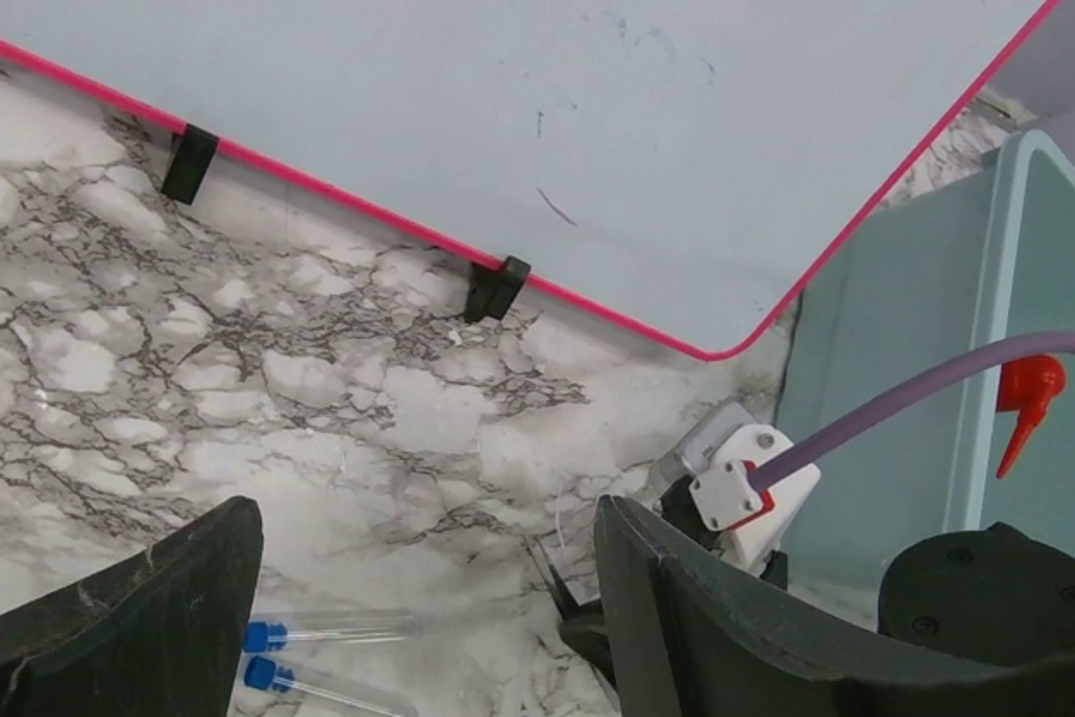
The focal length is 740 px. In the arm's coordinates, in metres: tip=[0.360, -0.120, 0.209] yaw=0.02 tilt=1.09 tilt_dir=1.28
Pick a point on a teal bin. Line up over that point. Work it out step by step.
Teal bin: pixel (1002, 257)
Where the gripper would land: (216, 515)
Offset right in the image ≈ 0.361 m
Offset up in the image ≈ 0.134 m
Image right, in the arm's axes = (cos(yaw), sin(yaw)) = (cos(0.02), sin(0.02)) = (1.000, 0.020)
Image up, in the arm's axes = (-sin(yaw), cos(yaw)) = (-0.020, 1.000)
Move = offset right × image right + offset up × image up = 0.361 × (1.000, 0.020) + 0.134 × (-0.020, 1.000) = (0.358, 0.141) m
Target = tip + move = (0.360, -0.120) + (0.358, 0.141) = (0.718, 0.021) m
Length of the move = √(0.358² + 0.141²) = 0.385 m
Already lined up (within 0.02 m)? 0.385 ≥ 0.02, so no
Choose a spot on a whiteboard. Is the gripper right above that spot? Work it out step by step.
Whiteboard: pixel (649, 144)
Where the gripper would land: (216, 515)
Offset right in the image ≈ 0.162 m
Offset up in the image ≈ 0.167 m
Image right, in the arm's axes = (cos(yaw), sin(yaw)) = (cos(0.02), sin(0.02)) = (1.000, 0.020)
Image up, in the arm's axes = (-sin(yaw), cos(yaw)) = (-0.020, 1.000)
Move = offset right × image right + offset up × image up = 0.162 × (1.000, 0.020) + 0.167 × (-0.020, 1.000) = (0.159, 0.170) m
Target = tip + move = (0.360, -0.120) + (0.159, 0.170) = (0.519, 0.050) m
Length of the move = √(0.159² + 0.170²) = 0.233 m
Lined up (within 0.02 m)? 0.233 ≥ 0.02, so no
